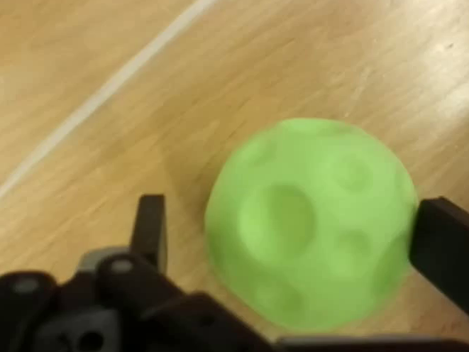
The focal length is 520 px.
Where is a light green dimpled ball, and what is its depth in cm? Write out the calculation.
Position in the image: (310, 213)
Edges: (206, 210), (409, 238)
Apparent size = √((409 - 206)² + (238 - 210)²) = 205 px
True size ≈ 5.9 cm
Depth = focal length × true size / apparent size = 520 × 5.9 / 205 = 15.0 cm
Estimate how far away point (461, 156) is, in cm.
19.9
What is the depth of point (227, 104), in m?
0.189
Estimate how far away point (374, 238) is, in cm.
14.0
